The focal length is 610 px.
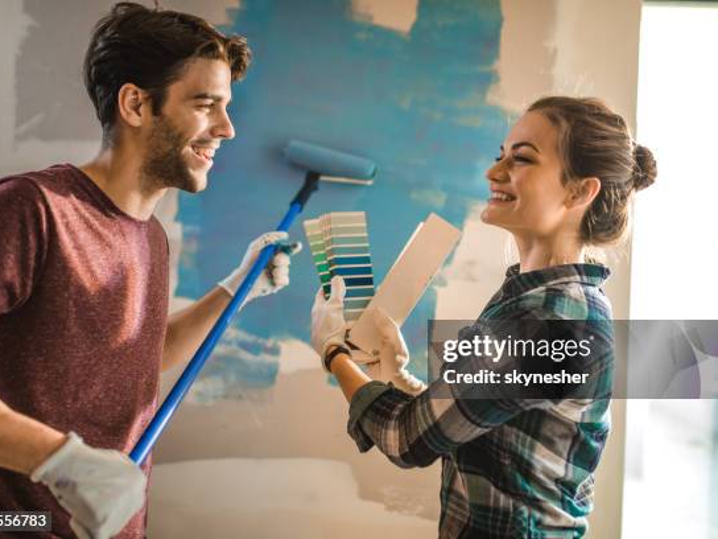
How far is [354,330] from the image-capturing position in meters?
1.43

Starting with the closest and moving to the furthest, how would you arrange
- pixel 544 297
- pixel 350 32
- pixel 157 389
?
pixel 544 297 < pixel 157 389 < pixel 350 32

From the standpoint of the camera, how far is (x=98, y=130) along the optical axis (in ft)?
4.95

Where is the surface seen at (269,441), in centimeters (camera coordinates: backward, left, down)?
(-157, 23, 44)

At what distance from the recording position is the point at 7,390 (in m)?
1.00

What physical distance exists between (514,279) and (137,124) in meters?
0.76

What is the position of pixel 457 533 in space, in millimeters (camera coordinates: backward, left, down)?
(-1062, -171, 459)

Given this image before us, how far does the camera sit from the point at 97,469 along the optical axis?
0.94 meters

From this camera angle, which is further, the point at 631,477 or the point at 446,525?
the point at 631,477

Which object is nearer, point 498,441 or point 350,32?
point 498,441

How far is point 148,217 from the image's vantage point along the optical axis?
3.99ft

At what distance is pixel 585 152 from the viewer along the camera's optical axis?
3.67 feet

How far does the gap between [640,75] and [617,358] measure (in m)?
0.79

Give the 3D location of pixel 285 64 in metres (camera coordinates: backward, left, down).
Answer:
(-1.55, 0.19, -0.52)

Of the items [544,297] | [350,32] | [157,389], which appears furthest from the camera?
[350,32]

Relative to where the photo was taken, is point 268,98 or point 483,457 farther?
point 268,98

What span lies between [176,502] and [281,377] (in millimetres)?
413

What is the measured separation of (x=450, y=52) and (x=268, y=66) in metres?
0.47

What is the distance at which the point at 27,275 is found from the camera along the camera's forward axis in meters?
0.95

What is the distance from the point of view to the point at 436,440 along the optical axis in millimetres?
1013

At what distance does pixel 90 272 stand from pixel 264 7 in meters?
0.86

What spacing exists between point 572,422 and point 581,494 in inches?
6.5

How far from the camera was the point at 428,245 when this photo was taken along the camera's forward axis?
1441mm
